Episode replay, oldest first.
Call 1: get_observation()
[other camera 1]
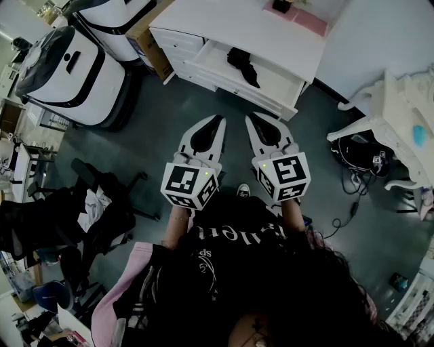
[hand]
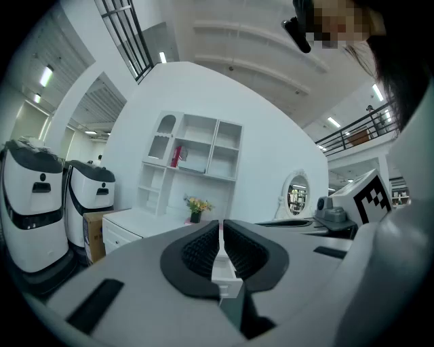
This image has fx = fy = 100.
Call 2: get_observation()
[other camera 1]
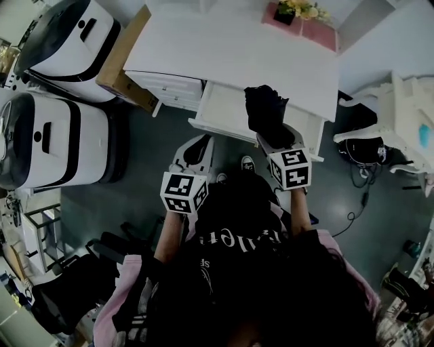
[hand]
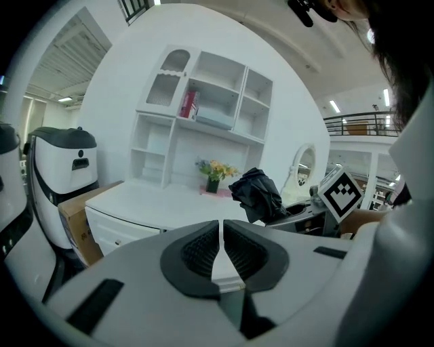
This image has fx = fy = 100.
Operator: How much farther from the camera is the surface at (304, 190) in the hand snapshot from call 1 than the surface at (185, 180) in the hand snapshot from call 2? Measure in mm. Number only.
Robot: 419
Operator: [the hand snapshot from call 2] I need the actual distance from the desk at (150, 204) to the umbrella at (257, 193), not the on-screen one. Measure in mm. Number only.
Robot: 514
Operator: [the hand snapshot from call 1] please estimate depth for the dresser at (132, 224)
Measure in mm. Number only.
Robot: 579
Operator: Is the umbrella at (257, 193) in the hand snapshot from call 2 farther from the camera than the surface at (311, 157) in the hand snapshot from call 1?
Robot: No
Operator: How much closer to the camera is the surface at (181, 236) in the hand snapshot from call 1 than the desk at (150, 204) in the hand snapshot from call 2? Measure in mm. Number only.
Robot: 385
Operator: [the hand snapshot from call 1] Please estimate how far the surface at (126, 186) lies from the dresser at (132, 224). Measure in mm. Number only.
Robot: 772
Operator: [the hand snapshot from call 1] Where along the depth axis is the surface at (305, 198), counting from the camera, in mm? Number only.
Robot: 1300
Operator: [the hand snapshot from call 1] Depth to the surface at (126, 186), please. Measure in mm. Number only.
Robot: 1075
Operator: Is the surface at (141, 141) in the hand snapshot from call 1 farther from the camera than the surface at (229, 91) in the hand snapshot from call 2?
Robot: Yes
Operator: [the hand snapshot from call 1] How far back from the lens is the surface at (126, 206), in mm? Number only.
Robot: 1034
